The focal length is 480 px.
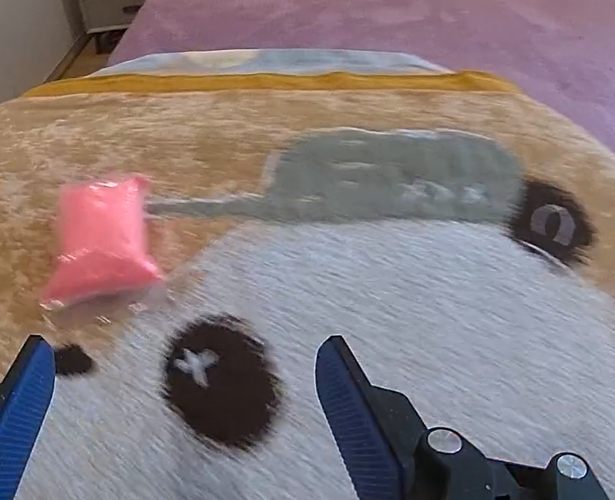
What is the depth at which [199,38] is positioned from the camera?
0.770m

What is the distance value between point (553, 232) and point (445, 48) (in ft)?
2.197

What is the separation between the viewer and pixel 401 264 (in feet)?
0.681

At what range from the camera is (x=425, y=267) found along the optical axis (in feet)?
0.679

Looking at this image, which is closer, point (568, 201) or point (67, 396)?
point (67, 396)

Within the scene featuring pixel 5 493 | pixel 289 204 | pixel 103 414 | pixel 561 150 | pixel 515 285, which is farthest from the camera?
pixel 561 150

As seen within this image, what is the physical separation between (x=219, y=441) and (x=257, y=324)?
0.163ft

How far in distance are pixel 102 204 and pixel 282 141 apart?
0.336 ft

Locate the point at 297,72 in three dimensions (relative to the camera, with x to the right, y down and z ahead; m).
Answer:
(-0.003, -0.119, 0.308)

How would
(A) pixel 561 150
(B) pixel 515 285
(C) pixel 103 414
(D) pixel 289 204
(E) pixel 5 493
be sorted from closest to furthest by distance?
(E) pixel 5 493, (C) pixel 103 414, (B) pixel 515 285, (D) pixel 289 204, (A) pixel 561 150

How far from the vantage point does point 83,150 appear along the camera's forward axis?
0.787 ft

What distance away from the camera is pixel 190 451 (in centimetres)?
15.3

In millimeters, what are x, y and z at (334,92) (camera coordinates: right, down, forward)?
(20, -97, 287)

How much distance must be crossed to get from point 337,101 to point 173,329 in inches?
6.72

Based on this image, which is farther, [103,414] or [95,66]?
[95,66]

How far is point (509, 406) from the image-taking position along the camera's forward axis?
0.550ft

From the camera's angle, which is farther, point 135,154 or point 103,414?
point 135,154

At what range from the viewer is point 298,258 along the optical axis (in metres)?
0.208

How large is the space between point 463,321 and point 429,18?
856 mm

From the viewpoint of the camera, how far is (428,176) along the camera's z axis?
9.42 inches

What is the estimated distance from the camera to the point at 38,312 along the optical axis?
0.596 feet

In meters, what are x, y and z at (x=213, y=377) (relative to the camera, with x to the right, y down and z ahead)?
(-0.034, 0.048, 0.172)

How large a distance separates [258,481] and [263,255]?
0.097 meters
